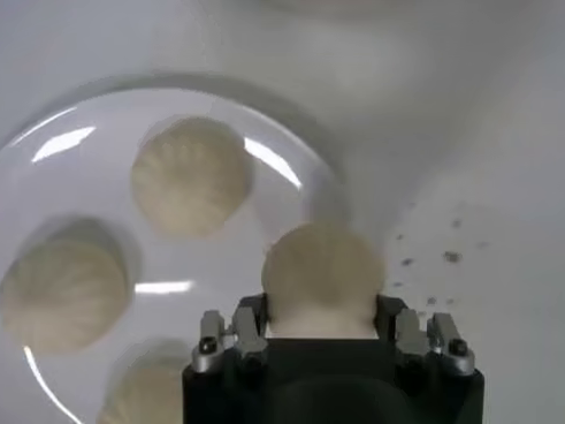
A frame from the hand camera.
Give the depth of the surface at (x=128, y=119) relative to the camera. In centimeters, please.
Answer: 34.6
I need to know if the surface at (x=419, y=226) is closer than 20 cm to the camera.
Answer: no
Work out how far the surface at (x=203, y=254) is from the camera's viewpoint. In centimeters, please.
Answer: 35.7
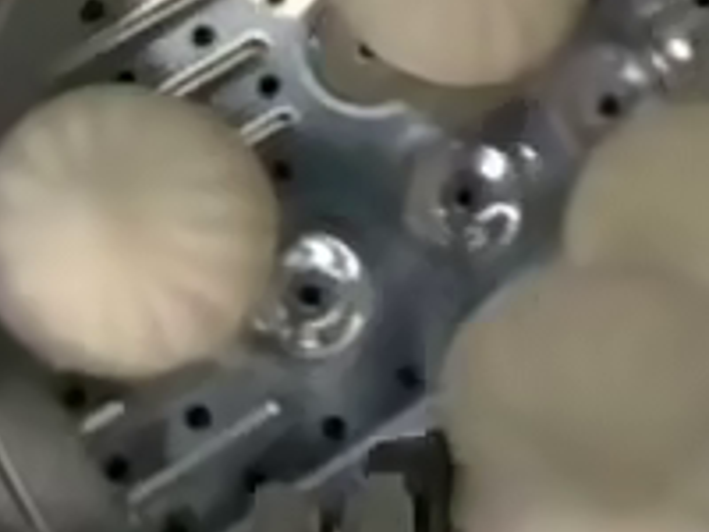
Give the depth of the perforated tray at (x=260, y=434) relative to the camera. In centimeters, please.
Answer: 33.4
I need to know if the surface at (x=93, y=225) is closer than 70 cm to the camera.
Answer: yes
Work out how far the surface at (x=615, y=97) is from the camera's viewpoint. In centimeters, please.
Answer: 32.8
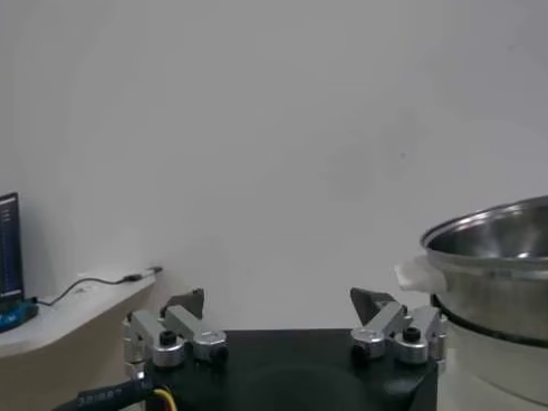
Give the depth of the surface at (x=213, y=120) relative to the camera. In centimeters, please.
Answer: 77.1
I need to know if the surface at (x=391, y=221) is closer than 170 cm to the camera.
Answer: yes
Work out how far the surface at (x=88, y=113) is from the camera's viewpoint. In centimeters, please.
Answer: 81.9
